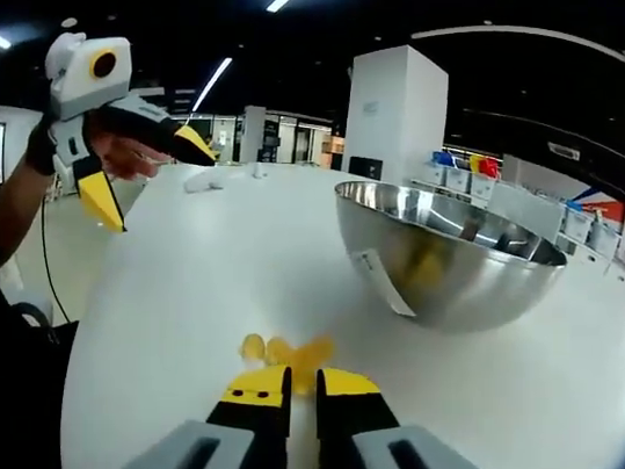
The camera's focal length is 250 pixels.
Of point 481,260 and point 261,114, the camera is closer to point 481,260.
The estimated depth of point 464,293 from the camera is 10 cm.
Of point 110,368 and point 285,206, the more remote from the camera is point 285,206.
Point 102,345 is at a depth of 10 cm.
distance from point 285,206 to point 464,293 is roughly 43 cm
From where the picture was taken, point 309,210 is about 50 cm away.
The distance from point 261,114 to point 481,260 is 666 cm.
